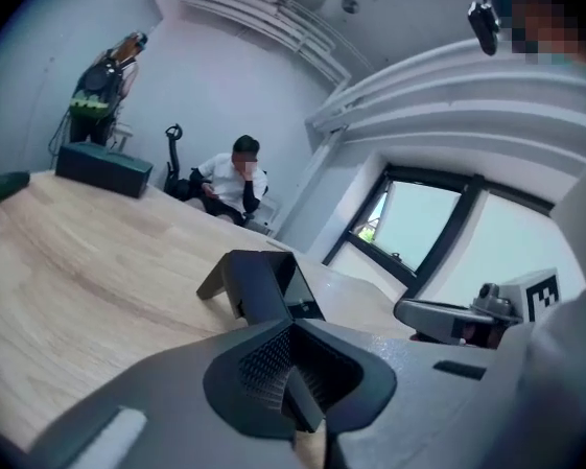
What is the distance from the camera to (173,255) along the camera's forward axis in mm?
221

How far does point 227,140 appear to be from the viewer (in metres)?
1.918

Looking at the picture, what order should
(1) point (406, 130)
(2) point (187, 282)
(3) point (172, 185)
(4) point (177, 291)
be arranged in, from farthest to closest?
(3) point (172, 185) → (1) point (406, 130) → (2) point (187, 282) → (4) point (177, 291)

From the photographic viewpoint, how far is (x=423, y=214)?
1146mm

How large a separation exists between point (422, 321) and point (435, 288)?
1.094 m

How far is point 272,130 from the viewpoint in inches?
79.88

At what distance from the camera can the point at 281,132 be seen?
2.078 m

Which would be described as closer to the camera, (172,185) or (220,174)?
(220,174)

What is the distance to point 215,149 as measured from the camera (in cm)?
192.0

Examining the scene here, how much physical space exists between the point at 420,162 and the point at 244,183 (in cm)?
145.3

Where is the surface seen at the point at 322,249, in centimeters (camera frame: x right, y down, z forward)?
(31.0, 15.4, 165.0)

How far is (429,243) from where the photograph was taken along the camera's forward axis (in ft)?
3.381

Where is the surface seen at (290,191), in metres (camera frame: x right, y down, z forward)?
(-0.034, -0.676, 2.447)

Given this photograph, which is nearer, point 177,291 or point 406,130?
point 177,291

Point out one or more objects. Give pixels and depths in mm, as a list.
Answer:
- phone (299, 291): 197 mm

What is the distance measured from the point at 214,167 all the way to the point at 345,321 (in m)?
1.344

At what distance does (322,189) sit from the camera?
75.15 inches

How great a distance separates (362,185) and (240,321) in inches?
63.62
